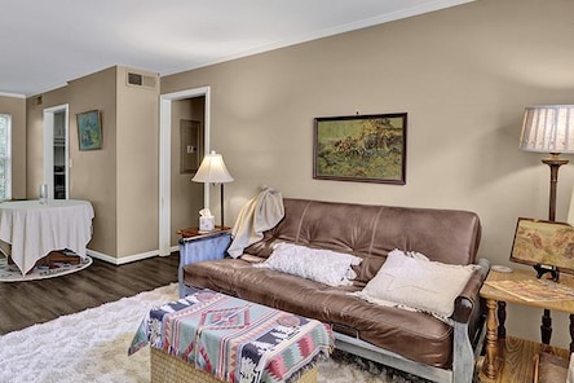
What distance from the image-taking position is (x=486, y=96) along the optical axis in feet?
9.31

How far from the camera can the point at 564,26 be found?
102 inches

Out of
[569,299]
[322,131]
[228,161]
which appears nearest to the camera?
[569,299]

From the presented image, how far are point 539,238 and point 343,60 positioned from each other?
198 centimetres

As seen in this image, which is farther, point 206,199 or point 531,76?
point 206,199

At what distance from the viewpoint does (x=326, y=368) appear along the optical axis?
2580 mm

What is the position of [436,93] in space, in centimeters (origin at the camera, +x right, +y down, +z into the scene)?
(109, -74, 302)

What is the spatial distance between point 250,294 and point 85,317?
1.42 metres

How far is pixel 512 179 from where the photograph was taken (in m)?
2.78

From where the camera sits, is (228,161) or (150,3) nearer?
(150,3)

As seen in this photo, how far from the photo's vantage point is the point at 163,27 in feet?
10.5

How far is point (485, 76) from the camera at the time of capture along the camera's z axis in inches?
112

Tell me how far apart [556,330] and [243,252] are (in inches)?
89.4

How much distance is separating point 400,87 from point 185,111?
10.3 ft

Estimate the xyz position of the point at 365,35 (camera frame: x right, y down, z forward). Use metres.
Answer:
(0.64, -1.31, 3.30)

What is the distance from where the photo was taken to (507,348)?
2471 millimetres

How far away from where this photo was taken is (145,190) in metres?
4.83

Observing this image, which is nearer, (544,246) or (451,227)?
(544,246)

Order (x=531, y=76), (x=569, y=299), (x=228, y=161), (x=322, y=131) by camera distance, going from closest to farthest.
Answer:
(x=569, y=299) → (x=531, y=76) → (x=322, y=131) → (x=228, y=161)

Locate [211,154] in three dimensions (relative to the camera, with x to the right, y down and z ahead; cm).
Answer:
(-80, -39, 394)

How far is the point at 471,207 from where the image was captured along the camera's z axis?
9.66 feet

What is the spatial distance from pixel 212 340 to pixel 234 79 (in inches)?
121

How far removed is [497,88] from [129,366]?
9.96 feet
